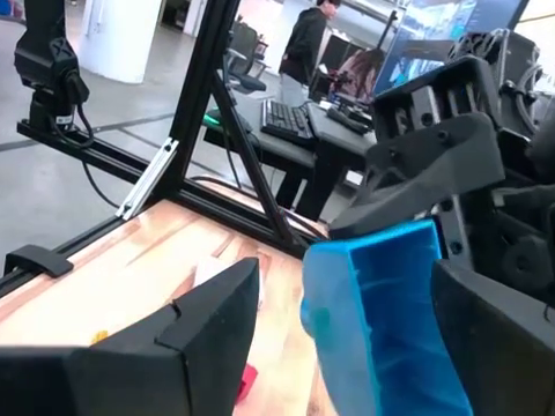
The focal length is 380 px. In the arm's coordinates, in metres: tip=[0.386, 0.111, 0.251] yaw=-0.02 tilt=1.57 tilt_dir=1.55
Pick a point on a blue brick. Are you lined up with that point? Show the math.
Blue brick: at (375, 312)
Going straight down, the gripper lands at: (346, 276)
Gap right in the image ≈ 0.021 m
Gap up in the image ≈ 0.018 m (measured parallel to the ground, though from here the point appears below the landing spot)
Image right, in the arm's axes = (cos(yaw), sin(yaw)) = (cos(-0.02), sin(-0.02)) = (1.000, -0.020)
Image up, in the arm's axes = (-sin(yaw), cos(yaw)) = (0.020, 1.000)
Move = gap right × image right + gap up × image up = 0.021 × (1.000, -0.020) + 0.018 × (0.020, 1.000) = (0.021, 0.018) m
Goal = tip + move = (0.386, 0.111) + (0.021, 0.018) = (0.407, 0.129) m
Length of the move = √(0.021² + 0.018²) = 0.028 m
Lined up (within 0.02 m)? 0.028 ≥ 0.02, so no
